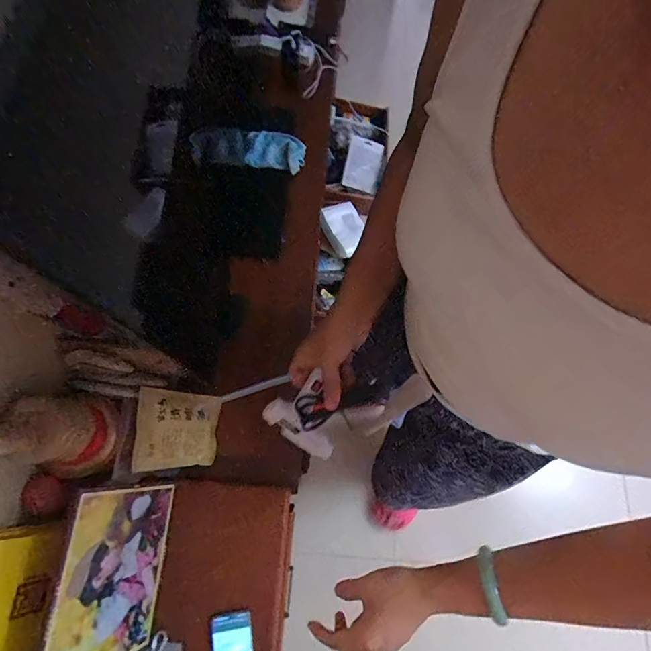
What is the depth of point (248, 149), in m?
1.090
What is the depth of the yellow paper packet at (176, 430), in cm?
85.5
